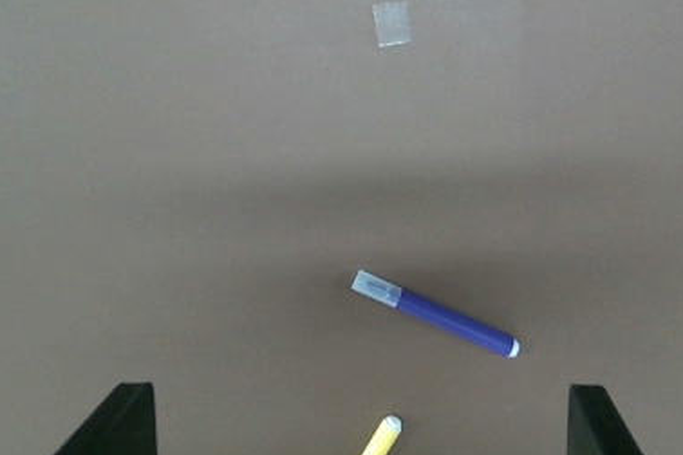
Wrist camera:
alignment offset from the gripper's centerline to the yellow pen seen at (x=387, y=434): 0.5 cm left; 19.1 cm down
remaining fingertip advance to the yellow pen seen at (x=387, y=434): 34.1 cm
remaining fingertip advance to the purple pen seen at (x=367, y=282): 34.6 cm
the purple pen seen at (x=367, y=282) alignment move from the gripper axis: 1.9 cm left; 7.6 cm down
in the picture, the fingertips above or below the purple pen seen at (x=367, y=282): below
